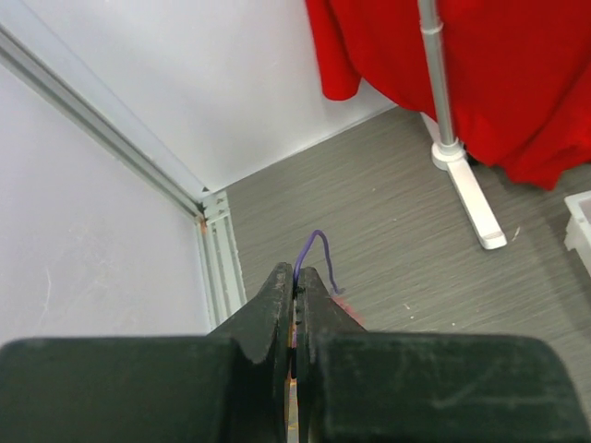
(1) Please report the distance between the lens and the surface at (357,233). A rough figure will do.
Solution: It's 26 inches away.
(2) Please determine how far apart the surface at (94,73) and the surface at (433,281) are. A rough figure will do.
Solution: It comes to 23 inches.
(3) Give me the depth of the surface at (474,314). A rough figure will do.
Solution: I'd say 21 inches.
(4) For this photo, is the surface at (565,363) or the surface at (433,281) closer to the camera?
Solution: Pretty sure it's the surface at (565,363).
(5) need distance the surface at (565,363) to the surface at (62,56)
A rough figure will do.
Solution: 30 inches or so.
(6) Let me know whether the surface at (62,56) is farther from the camera than 30 inches. Yes or no?
Solution: No
